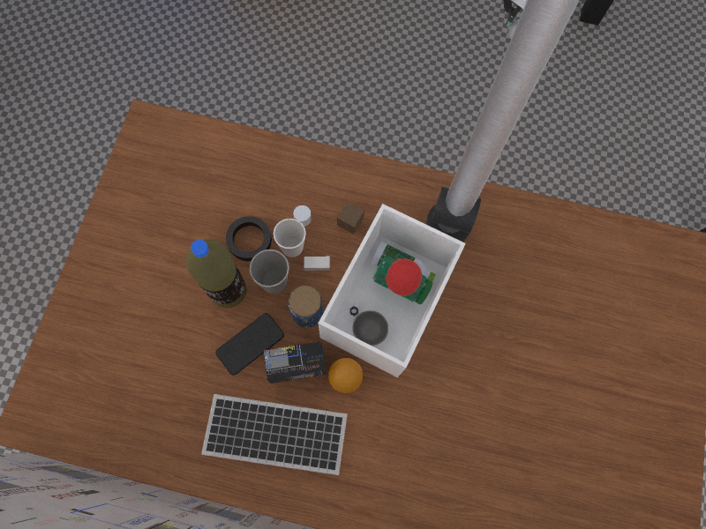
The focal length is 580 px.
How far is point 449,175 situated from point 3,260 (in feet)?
6.075

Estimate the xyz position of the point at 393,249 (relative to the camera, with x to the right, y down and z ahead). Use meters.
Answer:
(0.095, -0.036, 1.369)

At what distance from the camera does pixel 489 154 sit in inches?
43.17

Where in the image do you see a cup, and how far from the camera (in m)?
(270,271), 1.395 m

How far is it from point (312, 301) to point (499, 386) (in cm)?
47.3

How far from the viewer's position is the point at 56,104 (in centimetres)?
253.6

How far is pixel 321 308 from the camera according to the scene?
1.283 meters

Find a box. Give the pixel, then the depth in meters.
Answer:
[295, 362], 1.257 meters

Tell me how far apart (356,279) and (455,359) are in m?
0.297

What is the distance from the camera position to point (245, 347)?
133.4 cm

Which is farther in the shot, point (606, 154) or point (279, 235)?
point (606, 154)

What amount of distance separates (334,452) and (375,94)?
1.780m

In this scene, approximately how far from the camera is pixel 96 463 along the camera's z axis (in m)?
1.257

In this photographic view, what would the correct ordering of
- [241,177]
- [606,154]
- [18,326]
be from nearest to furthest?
[241,177], [18,326], [606,154]

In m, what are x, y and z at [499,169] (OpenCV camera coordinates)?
(0.629, -0.409, 2.505)

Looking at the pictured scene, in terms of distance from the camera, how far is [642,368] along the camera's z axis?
1.355 metres

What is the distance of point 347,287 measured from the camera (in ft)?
4.329

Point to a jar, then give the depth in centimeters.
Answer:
[305, 306], 125.5 centimeters

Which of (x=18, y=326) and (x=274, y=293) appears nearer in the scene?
(x=274, y=293)

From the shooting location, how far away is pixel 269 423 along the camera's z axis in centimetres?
127.9
